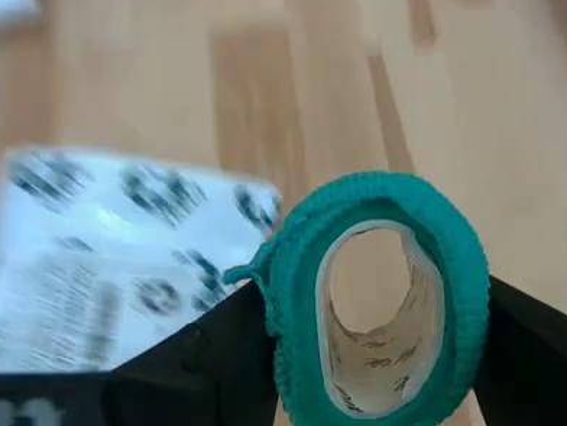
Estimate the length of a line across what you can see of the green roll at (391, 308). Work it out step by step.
Actual size ≈ 4.1 cm
Edge pixels: (275, 363), (487, 263)
Apparent size = sqrt((487 - 275)^2 + (363 - 263)^2) = 234 px
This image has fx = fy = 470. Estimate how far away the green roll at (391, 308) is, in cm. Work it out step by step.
Depth = focal length * actual size / apparent size = 470 * 4.1 / 234 = 8.2 cm
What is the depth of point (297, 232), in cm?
8.3
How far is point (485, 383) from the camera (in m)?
0.088
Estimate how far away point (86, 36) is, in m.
0.272
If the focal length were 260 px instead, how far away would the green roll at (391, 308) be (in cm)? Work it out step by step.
Depth = focal length * actual size / apparent size = 260 * 4.1 / 234 = 4.6 cm
